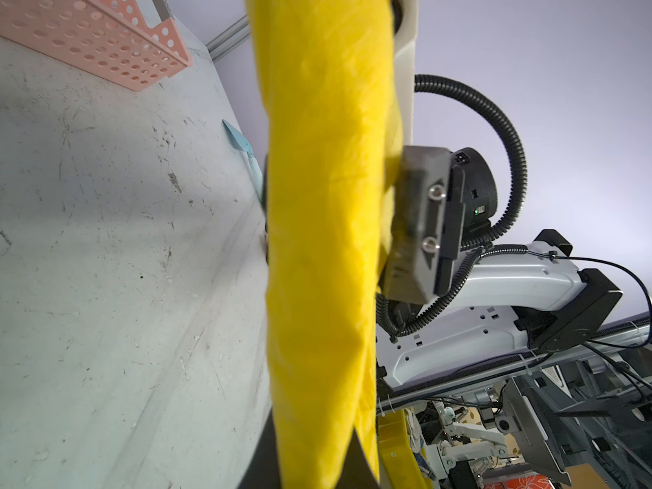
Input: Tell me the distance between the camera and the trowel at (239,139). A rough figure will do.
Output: 23 inches.
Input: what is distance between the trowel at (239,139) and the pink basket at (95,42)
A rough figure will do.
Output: 14 inches.
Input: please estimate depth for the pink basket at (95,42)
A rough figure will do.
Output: 10 inches.
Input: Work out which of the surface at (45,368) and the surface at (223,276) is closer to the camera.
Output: The surface at (45,368).
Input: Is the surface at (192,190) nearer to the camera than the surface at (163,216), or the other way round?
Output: The surface at (163,216).
